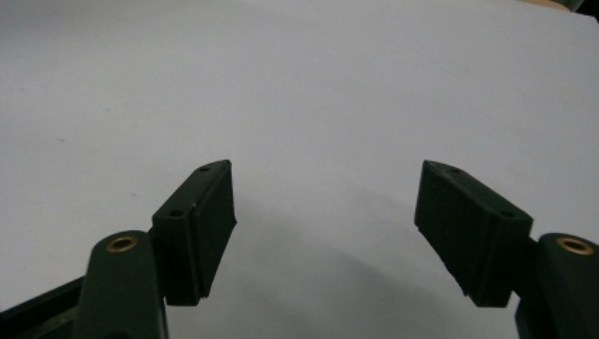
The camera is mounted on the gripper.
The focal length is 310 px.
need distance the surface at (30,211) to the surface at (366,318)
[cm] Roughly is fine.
14 cm
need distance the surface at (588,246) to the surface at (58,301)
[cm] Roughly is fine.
10 cm
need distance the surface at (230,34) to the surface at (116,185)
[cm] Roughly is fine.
14 cm
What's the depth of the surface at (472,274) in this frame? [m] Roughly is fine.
0.07 m
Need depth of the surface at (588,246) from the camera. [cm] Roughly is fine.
6 cm
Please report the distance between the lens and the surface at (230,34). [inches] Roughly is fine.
9 in
